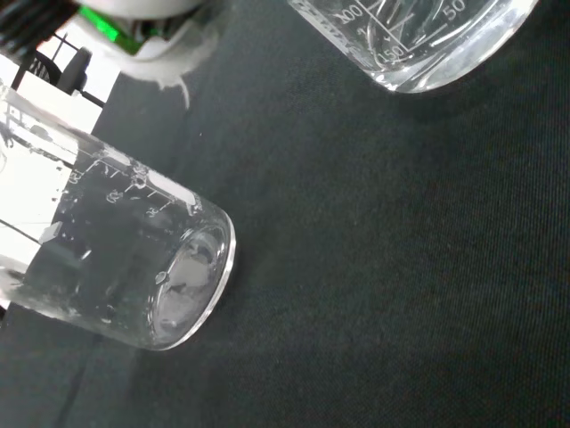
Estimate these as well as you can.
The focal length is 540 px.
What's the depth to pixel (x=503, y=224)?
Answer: The depth is 121 millimetres.
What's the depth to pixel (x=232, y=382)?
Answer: The depth is 169 millimetres.
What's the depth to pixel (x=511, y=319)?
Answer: The depth is 109 millimetres.
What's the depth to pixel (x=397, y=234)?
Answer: The depth is 145 millimetres.
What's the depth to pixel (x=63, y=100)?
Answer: The depth is 3298 millimetres.
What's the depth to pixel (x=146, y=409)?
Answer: The depth is 202 millimetres.
